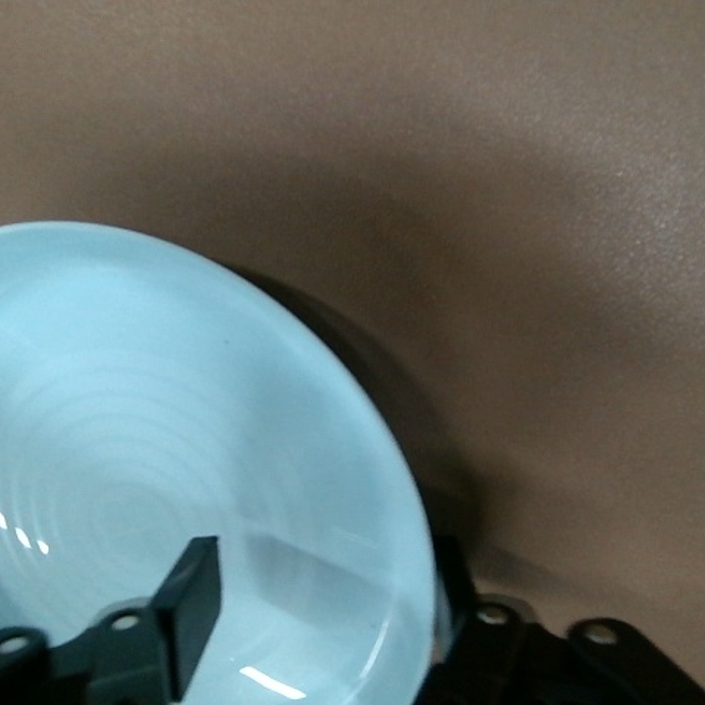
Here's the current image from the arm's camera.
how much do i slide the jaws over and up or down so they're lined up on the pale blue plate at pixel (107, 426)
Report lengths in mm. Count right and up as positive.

-61, +39

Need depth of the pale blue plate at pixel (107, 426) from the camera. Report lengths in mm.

161

